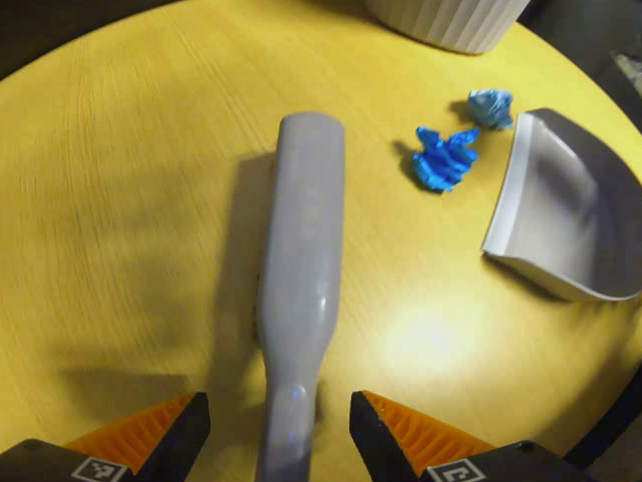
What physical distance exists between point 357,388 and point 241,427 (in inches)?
2.70

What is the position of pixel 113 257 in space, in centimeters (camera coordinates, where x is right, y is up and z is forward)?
(-12.1, -1.0, 15.8)

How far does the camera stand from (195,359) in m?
0.148

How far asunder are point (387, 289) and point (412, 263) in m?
0.024

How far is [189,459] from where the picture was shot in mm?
92

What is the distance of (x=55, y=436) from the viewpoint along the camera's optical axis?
0.110m

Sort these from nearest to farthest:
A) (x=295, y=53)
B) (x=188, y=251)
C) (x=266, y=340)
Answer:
(x=266, y=340), (x=188, y=251), (x=295, y=53)

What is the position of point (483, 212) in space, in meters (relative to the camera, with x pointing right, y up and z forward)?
(0.117, 0.024, 0.207)

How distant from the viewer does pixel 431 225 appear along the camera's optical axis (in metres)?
0.196

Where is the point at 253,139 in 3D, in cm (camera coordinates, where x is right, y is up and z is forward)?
(-4.3, 7.6, 19.7)

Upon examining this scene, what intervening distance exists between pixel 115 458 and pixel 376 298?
0.154 meters

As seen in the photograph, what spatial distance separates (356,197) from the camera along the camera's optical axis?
19.5 cm

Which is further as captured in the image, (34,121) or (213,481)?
(34,121)

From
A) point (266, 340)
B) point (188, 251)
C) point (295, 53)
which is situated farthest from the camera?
point (295, 53)

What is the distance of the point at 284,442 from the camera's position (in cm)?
9.5

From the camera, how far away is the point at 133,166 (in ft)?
0.585

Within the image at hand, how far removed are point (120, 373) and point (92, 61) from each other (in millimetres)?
320

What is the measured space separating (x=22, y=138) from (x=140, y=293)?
209mm

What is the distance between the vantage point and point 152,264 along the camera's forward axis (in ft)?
0.528

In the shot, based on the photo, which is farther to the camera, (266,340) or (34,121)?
(34,121)

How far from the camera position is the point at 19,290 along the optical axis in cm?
13.7

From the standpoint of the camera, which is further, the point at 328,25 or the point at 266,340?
the point at 328,25

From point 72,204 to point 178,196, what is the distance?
80 millimetres
